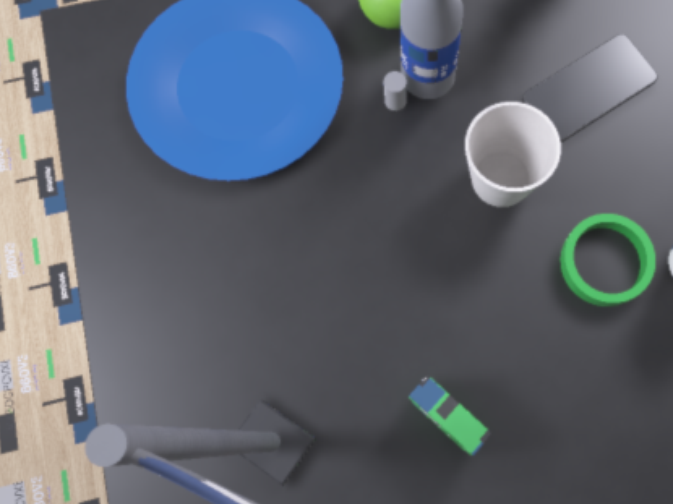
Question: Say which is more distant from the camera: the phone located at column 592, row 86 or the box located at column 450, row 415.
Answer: phone

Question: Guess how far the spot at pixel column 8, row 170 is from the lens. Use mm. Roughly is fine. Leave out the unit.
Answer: 1770

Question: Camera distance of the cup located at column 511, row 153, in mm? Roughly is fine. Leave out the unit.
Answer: 823

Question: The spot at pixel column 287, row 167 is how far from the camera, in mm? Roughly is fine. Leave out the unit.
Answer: 848

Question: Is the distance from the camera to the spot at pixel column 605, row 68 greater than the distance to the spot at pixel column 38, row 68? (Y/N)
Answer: N.

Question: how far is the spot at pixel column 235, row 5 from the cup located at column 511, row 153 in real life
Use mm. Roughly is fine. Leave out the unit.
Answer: 351

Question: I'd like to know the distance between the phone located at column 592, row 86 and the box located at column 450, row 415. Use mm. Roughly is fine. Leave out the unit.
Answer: 396

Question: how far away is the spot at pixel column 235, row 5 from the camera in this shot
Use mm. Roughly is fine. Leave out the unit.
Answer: 885

